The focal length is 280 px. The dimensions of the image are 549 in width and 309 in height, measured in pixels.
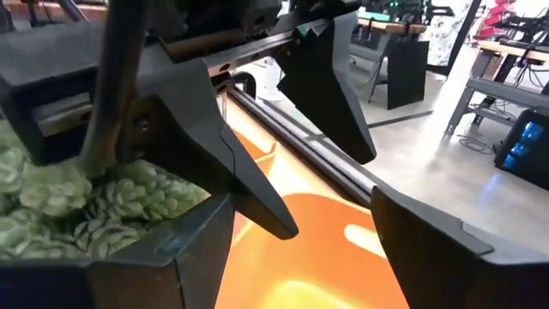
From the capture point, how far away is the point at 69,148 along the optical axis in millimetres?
109

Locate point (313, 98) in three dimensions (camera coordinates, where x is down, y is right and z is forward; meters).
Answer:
(-0.033, 0.024, 0.163)

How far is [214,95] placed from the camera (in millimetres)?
105

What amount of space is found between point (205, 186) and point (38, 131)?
6.0 cm

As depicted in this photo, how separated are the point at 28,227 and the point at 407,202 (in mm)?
142

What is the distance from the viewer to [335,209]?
8.83 inches

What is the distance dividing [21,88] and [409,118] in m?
3.336

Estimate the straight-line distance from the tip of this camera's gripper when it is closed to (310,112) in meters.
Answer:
0.075

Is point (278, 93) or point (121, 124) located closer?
point (121, 124)

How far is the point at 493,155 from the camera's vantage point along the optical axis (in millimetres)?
2423

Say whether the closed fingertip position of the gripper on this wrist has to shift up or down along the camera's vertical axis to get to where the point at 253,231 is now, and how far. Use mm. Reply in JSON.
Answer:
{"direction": "down", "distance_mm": 32}

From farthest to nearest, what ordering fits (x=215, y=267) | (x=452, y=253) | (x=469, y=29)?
1. (x=469, y=29)
2. (x=215, y=267)
3. (x=452, y=253)

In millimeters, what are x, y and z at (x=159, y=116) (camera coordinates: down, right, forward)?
(-14, -42, 103)

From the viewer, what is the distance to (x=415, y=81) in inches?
129.04

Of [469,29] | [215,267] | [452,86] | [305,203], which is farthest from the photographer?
[452,86]

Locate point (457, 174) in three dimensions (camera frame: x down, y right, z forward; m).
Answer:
(0.153, 1.395, 2.083)

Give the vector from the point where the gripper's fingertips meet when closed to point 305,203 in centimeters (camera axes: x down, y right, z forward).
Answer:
(2.1, 1.6, 11.6)

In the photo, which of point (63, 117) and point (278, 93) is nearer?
point (63, 117)

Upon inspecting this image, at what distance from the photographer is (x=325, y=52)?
14.9 centimetres

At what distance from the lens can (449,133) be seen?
2737 millimetres

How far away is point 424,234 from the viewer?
73 mm

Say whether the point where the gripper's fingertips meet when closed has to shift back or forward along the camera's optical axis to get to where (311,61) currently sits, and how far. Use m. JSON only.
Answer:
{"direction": "forward", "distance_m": 0.047}

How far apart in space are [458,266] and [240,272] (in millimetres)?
150

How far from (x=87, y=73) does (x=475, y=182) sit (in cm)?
247.9

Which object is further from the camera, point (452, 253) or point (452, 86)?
point (452, 86)

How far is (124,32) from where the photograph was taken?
6.8 cm
